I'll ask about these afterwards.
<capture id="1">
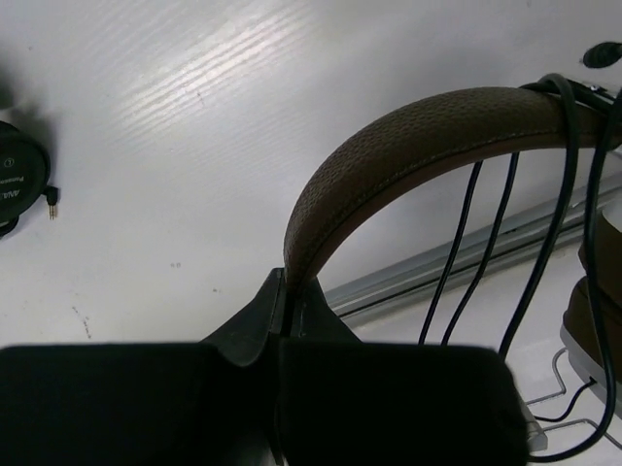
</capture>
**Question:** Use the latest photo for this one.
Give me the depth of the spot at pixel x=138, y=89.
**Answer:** By my estimate, the spot at pixel x=138, y=89 is 25.5 cm from the camera.

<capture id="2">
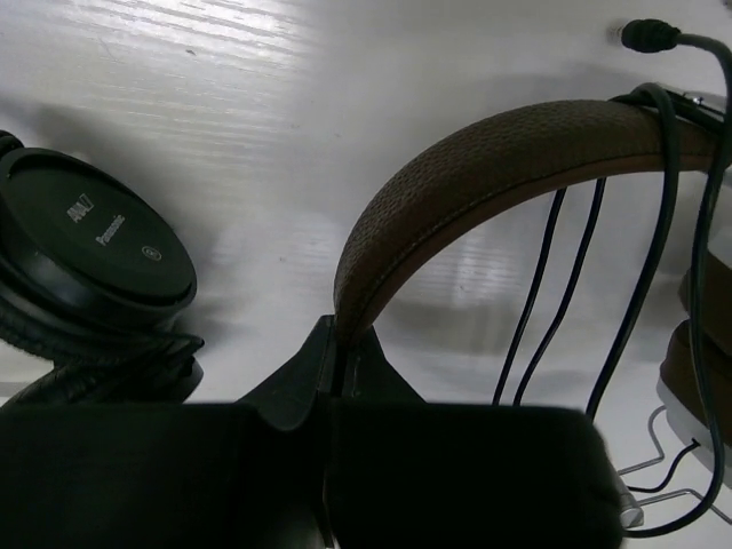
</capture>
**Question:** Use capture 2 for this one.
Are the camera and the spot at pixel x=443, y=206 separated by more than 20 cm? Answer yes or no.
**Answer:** no

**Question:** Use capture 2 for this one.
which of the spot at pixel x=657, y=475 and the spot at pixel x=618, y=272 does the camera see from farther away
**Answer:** Checking the spot at pixel x=657, y=475 against the spot at pixel x=618, y=272, the farther from the camera turns out to be the spot at pixel x=657, y=475.

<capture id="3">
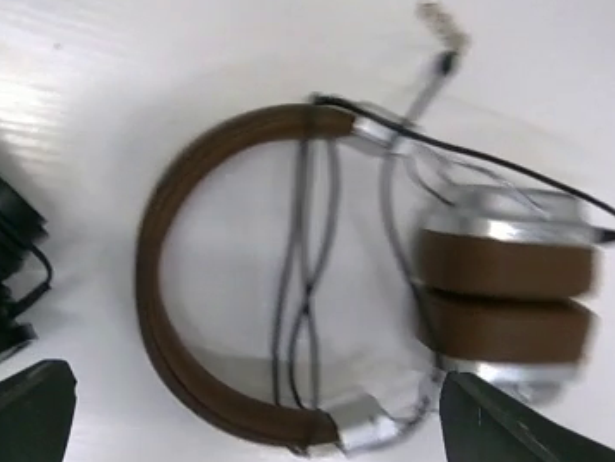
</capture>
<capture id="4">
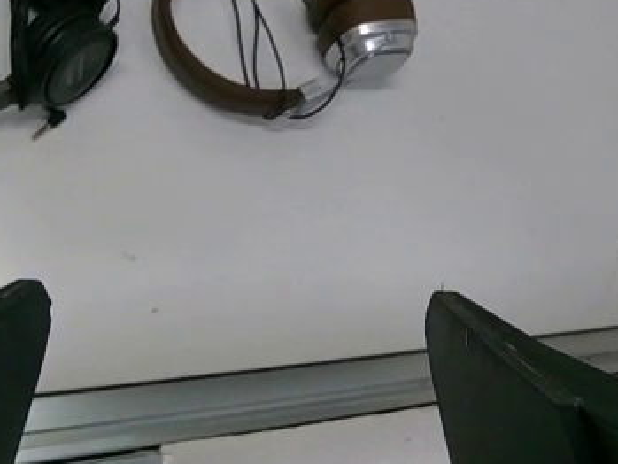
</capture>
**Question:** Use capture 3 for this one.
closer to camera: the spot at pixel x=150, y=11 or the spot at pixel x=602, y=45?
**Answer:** Comparing the spot at pixel x=150, y=11 and the spot at pixel x=602, y=45, the smaller distance from the camera belongs to the spot at pixel x=150, y=11.

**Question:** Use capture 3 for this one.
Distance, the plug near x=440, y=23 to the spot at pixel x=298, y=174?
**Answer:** The 3D distance between the plug near x=440, y=23 and the spot at pixel x=298, y=174 comes to 9.9 cm.

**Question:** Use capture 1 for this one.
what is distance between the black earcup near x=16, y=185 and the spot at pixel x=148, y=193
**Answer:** As the crow flies, the black earcup near x=16, y=185 to the spot at pixel x=148, y=193 is 8.4 cm.

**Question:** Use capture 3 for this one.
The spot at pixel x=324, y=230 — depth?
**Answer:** From where the picture was taken, the spot at pixel x=324, y=230 is about 32.5 cm away.

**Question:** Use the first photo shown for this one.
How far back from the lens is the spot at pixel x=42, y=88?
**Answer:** Along the camera's viewing axis, the spot at pixel x=42, y=88 is 25.6 cm out.

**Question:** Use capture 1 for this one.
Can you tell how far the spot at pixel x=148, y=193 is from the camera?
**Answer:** From where the picture was taken, the spot at pixel x=148, y=193 is about 29.2 cm away.

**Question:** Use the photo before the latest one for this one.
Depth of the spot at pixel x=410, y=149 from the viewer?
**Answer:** The spot at pixel x=410, y=149 appears at a camera distance of 33.5 cm.

